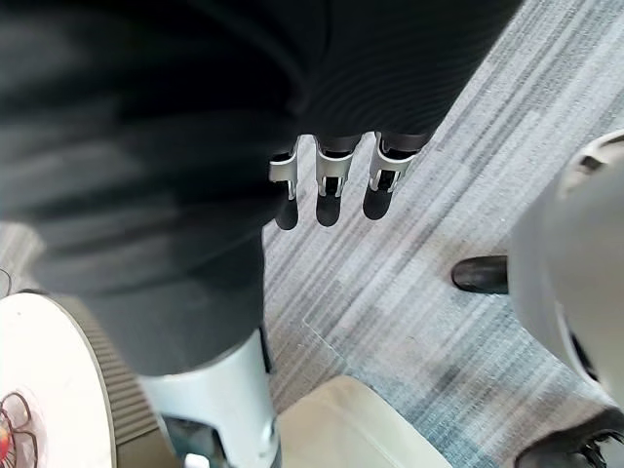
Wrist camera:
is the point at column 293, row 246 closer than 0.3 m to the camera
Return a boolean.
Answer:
false
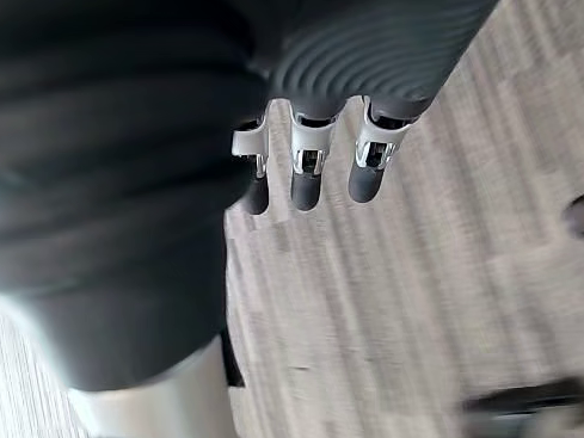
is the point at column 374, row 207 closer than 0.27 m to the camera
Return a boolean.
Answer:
false
